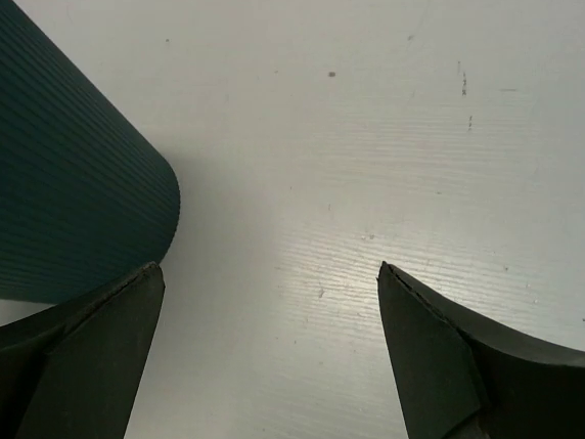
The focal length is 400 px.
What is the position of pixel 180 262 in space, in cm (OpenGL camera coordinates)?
(-9.5, -3.7, -33.8)

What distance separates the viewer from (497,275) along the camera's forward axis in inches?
10.36

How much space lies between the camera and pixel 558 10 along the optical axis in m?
0.32

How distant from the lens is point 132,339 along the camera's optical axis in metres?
0.12

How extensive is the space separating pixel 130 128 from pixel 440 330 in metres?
0.29

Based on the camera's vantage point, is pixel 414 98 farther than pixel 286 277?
Yes

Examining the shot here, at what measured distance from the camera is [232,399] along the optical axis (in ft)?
0.93

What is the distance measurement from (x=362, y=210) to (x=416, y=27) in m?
0.18

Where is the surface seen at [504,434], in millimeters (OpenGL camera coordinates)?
(36, -36, -66)

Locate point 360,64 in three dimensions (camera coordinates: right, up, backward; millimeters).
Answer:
(60, 136, -356)

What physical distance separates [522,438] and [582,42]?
0.34 meters

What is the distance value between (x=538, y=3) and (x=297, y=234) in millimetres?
269

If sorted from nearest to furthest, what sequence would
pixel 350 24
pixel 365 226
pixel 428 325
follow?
pixel 428 325
pixel 365 226
pixel 350 24

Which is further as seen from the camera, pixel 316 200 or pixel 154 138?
pixel 154 138

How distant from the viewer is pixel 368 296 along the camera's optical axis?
0.927 ft

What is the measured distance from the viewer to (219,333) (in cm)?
30.5

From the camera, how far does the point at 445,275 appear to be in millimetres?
273

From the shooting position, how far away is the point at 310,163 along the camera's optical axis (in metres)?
0.34

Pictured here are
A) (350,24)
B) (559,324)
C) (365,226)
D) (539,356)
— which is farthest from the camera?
(350,24)

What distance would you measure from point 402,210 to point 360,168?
49mm

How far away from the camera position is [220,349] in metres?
0.30

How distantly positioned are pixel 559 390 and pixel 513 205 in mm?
254

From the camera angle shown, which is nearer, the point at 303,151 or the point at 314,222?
the point at 314,222
